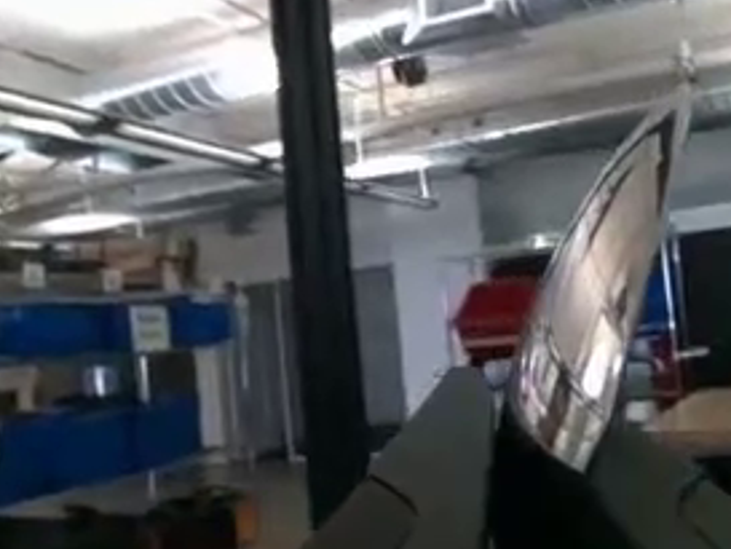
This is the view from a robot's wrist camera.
The spoon @ (x=595, y=303) appears at a camera distance of 0.08 m.
Point (x=686, y=271) appears at a camera distance of 3.98 m.
Point (x=702, y=25) appears at a camera distance of 3.99 m.
